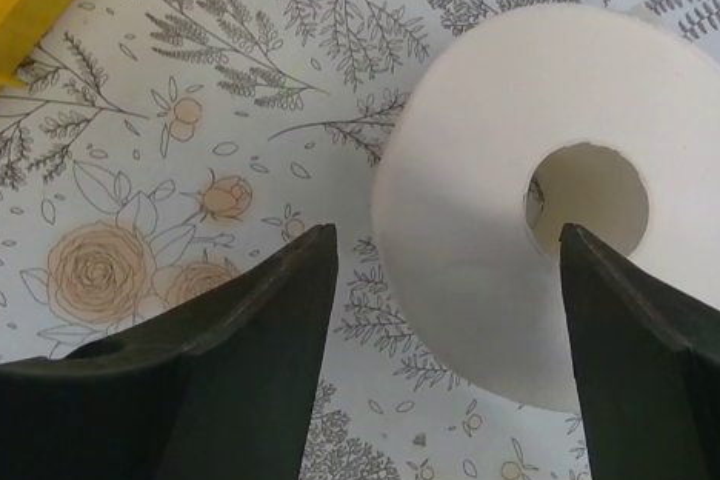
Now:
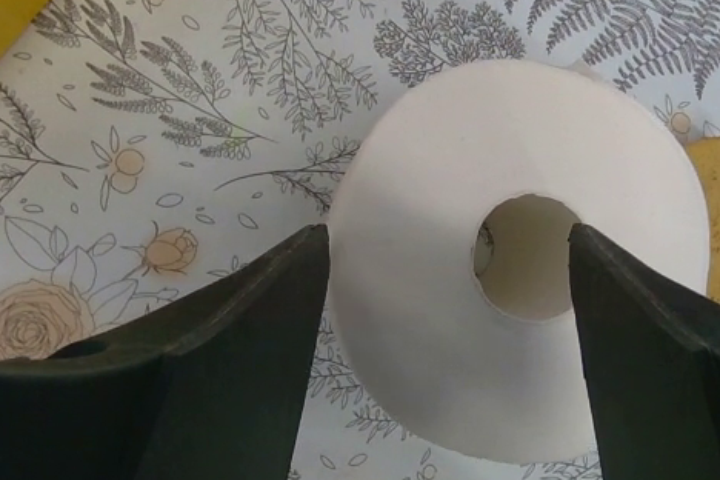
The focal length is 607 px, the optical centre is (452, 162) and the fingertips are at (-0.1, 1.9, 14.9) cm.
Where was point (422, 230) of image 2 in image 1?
[470, 175]
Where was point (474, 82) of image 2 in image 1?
[526, 27]
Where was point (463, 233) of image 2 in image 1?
[514, 181]
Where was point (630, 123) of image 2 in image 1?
[688, 72]
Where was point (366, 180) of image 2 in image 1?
[415, 132]
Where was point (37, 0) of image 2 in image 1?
out of view
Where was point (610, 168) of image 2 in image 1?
[665, 117]
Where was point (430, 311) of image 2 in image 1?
[476, 257]
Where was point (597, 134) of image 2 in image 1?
[653, 82]
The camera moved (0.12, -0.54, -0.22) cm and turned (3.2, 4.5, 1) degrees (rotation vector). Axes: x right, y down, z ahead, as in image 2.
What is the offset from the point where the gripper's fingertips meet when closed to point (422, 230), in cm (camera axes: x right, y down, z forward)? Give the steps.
Match in image 1: (470, 175)
Lens distortion: small
With the camera's turn undone = (470, 175) rotated by (-3.2, -4.5, -1) degrees = (423, 209)
Disparity in y = 209 − 230 = -21 px
Pixels from centre = 209 − 162 = 47 px
Depth = (focal length × move down − pixels from centre × move ahead) / disparity = (607 × (-0.54) − 47 × (-0.22)) / (-21) = (-327.78 − (-10.34)) / (-21) = -317.44 / (-21) = 15.1 cm
Right of the camera = (x − centre x) × depth / focal length = (422 − 452) × 15.1 / 607 = -0.7 cm
Down from the camera = (y − centre y) × depth / focal length = (230 − 162) × 15.1 / 607 = 1.7 cm
Offset = (right, down, depth) − fingertips = (-0.7, 1.7, 15.1) − (-0.1, 1.9, 14.9) = (-0.6, -0.2, 0.2) cm
Would closing now pinch that exact spot? yes
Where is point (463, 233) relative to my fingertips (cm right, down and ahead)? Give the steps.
Match in image 1: (514, 181)
Lens distortion: small
With the camera's turn undone = (514, 181) rotated by (-3.2, -4.5, -1) degrees = (467, 214)
Disparity in y = 214 − 233 = -19 px
Pixels from centre = 214 − 162 = 52 px
Depth = (focal length × move down − pixels from centre × move ahead) / disparity = (607 × (-0.54) − 52 × (-0.22)) / (-19) = (-327.78 − (-11.44)) / (-19) = -316.34 / (-19) = 16.6 cm
Right of the camera = (x − centre x) × depth / focal length = (463 − 452) × 16.6 / 607 = 0.3 cm
Down from the camera = (y − centre y) × depth / focal length = (233 − 162) × 16.6 / 607 = 1.9 cm
Offset = (right, down, depth) − fingertips = (0.3, 1.9, 16.6) − (-0.1, 1.9, 14.9) = (0.4, 0.0, 1.7) cm
Would closing now pinch that exact spot? maybe
